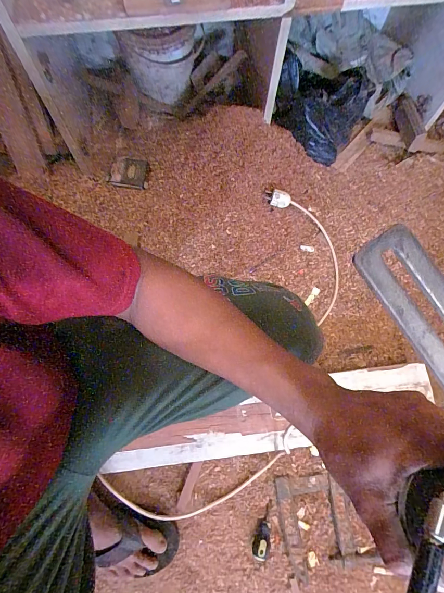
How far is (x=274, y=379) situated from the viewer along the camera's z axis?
0.884ft

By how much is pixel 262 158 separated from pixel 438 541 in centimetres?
74.5

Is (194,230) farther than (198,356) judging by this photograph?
Yes

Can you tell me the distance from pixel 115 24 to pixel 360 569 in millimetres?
1068

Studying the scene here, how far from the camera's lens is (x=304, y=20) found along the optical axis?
749 millimetres

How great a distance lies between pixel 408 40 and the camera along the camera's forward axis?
2.806 ft

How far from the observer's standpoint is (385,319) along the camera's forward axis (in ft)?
2.47

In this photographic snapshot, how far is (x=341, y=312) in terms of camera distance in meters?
0.74

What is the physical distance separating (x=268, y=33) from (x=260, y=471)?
2.814ft

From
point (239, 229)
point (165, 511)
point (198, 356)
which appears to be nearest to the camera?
point (198, 356)

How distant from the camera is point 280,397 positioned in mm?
267

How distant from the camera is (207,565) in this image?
1.997ft

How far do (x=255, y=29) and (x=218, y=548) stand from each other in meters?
1.00

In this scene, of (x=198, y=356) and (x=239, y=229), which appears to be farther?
(x=239, y=229)

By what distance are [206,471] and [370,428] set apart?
53.1cm

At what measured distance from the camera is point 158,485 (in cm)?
65.1

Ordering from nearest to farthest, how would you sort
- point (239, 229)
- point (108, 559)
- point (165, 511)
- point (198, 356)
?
1. point (198, 356)
2. point (108, 559)
3. point (165, 511)
4. point (239, 229)

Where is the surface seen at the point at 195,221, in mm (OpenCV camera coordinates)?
(-61, -178, 775)

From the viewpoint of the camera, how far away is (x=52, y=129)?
2.468ft

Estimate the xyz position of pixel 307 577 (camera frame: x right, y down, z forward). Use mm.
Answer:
(161, 525, 597)

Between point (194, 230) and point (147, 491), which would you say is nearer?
point (147, 491)

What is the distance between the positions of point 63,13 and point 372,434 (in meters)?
0.75

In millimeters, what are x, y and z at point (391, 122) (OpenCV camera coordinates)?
(471, -482, 904)
